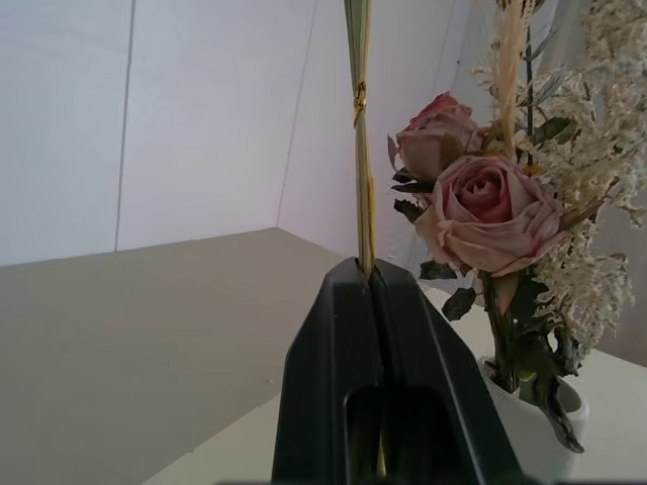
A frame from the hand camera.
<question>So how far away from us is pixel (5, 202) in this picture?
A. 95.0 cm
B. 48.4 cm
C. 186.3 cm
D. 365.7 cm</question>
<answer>B. 48.4 cm</answer>
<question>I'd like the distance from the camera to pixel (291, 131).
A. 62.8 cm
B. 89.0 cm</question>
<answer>B. 89.0 cm</answer>
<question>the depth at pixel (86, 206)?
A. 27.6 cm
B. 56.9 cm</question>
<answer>B. 56.9 cm</answer>
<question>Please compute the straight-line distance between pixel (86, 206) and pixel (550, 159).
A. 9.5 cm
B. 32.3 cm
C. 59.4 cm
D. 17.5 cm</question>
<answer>C. 59.4 cm</answer>
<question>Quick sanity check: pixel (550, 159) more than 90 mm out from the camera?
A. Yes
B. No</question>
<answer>A. Yes</answer>
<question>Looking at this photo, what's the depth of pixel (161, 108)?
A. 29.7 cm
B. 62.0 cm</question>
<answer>B. 62.0 cm</answer>
